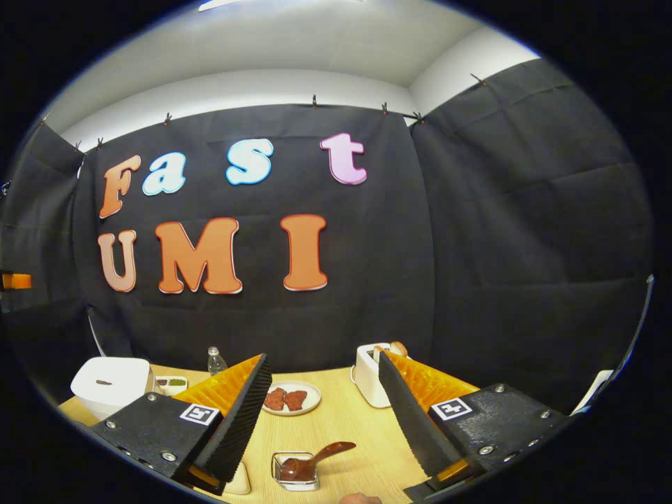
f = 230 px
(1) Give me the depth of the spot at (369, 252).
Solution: Roughly 826 mm
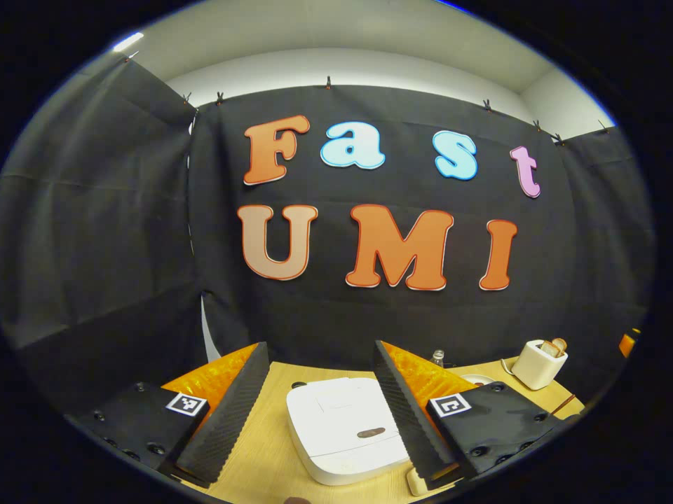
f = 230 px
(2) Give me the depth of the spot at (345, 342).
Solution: Roughly 768 mm
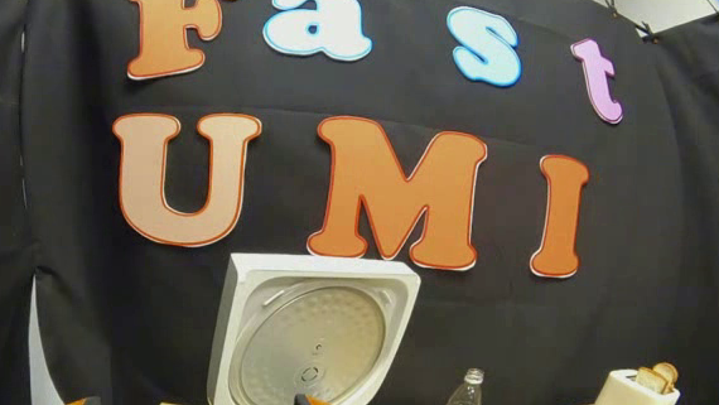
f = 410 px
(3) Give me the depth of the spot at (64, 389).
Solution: Roughly 675 mm
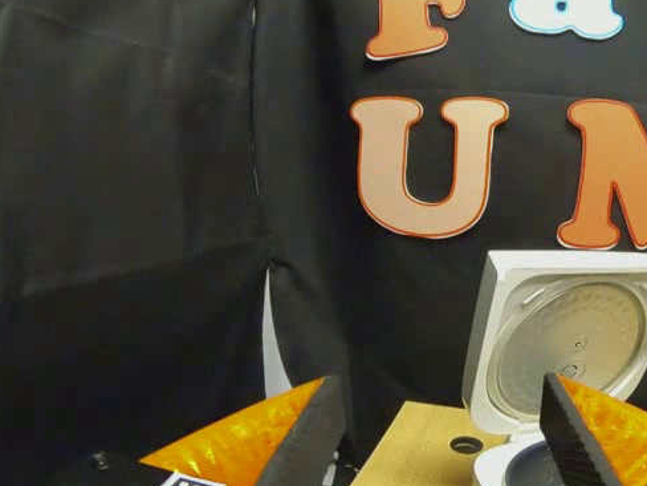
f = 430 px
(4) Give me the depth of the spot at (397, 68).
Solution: Roughly 759 mm
